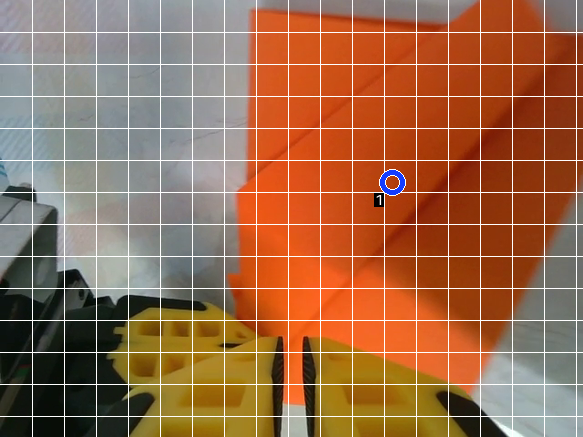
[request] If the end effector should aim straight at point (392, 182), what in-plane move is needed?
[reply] About 1.0 inches right and 1.5 inches up.
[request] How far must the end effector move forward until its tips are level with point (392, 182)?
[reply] That'd be 0.9 inches.
